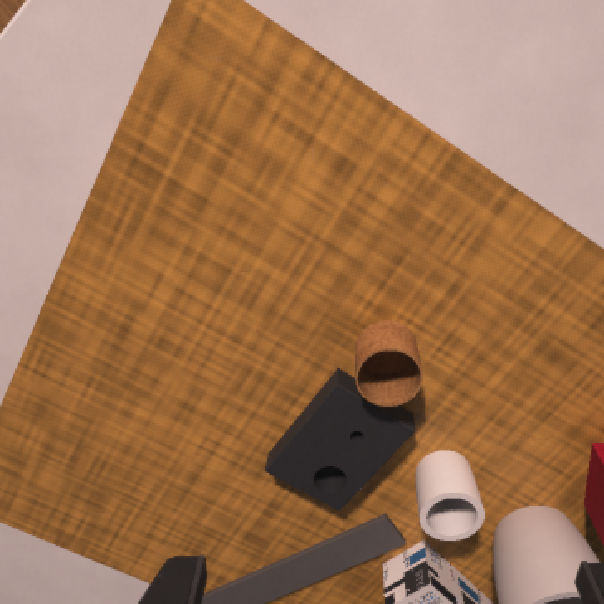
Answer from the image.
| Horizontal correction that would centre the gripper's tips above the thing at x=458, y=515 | 170 millimetres |
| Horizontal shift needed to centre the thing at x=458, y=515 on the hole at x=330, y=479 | 72 millimetres |
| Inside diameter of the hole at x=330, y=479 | 21 millimetres |
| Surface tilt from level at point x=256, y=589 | 0 degrees |
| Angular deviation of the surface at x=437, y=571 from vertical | 0 degrees |
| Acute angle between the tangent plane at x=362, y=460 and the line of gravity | 90 degrees |
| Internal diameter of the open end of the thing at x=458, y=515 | 29 millimetres |
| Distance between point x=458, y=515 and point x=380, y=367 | 106 millimetres |
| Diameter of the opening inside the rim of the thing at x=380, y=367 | 33 millimetres |
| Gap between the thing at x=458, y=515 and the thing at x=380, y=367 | 62 millimetres |
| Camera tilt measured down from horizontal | 66 degrees |
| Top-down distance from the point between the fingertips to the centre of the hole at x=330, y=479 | 155 millimetres |
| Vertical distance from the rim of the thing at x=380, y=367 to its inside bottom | 31 millimetres |
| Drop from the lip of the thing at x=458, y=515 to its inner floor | 37 millimetres |
